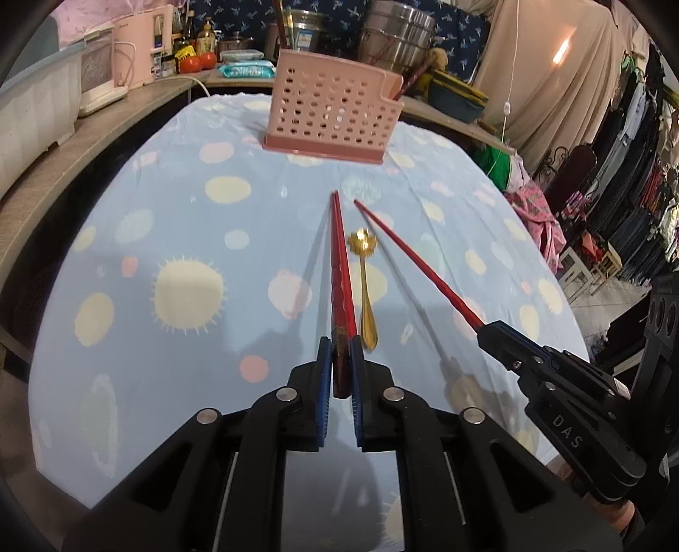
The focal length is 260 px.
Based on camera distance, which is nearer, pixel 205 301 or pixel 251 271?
pixel 205 301

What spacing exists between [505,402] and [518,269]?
0.669 feet

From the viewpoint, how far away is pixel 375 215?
0.281 m

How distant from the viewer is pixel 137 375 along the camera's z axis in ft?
0.422

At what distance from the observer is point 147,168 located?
249 mm

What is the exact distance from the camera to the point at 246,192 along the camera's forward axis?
26.0 centimetres

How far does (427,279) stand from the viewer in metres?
0.249

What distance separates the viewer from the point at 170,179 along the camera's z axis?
0.805ft

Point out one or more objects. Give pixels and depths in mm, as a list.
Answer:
- tablecloth (170, 237): 202 mm

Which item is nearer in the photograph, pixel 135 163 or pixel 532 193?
pixel 135 163

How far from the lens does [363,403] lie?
73 mm

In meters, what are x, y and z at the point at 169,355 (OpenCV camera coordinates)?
(-0.118, 0.055, 0.146)

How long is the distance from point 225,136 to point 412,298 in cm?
34.4

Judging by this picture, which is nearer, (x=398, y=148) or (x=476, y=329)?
(x=476, y=329)

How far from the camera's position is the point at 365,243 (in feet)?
0.794

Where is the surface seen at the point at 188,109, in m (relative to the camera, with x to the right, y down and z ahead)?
(-0.304, -0.332, 0.379)

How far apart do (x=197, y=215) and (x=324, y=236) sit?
0.421 feet

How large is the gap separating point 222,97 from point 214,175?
14.18 inches
